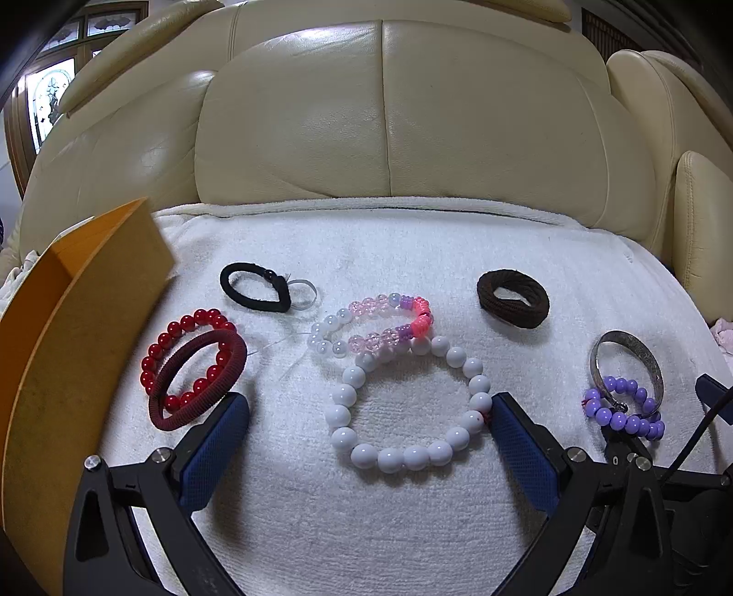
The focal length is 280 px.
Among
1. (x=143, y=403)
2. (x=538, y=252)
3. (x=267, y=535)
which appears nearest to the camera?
(x=267, y=535)

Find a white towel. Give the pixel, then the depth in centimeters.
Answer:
(412, 257), 18.2 centimeters

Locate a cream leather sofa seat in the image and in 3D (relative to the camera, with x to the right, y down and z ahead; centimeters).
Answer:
(390, 115), at (2.1, -18.3, 21.1)

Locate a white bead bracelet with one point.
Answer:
(367, 454)

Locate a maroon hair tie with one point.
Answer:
[183, 413]

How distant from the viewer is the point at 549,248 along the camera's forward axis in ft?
0.646

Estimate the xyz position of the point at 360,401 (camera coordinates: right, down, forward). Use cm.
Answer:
(-0.2, 3.5, 11.0)

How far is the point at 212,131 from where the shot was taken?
0.816 feet

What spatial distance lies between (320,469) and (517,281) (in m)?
0.148

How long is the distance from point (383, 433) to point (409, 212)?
190 millimetres

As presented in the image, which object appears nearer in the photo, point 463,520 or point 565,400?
point 463,520

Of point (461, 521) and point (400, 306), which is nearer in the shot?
point (461, 521)

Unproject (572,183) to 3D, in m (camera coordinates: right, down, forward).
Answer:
(0.229, -0.146, 0.225)

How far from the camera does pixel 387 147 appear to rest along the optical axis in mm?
222

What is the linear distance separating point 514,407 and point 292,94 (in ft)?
1.050

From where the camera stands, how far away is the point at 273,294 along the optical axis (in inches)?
6.20

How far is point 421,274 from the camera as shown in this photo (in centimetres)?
16.8

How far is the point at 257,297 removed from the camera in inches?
6.17

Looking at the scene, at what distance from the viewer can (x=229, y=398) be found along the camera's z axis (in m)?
0.098

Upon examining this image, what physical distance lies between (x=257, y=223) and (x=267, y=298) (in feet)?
0.377

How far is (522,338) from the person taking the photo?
133 millimetres

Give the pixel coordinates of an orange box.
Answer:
(55, 349)

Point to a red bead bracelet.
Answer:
[193,321]
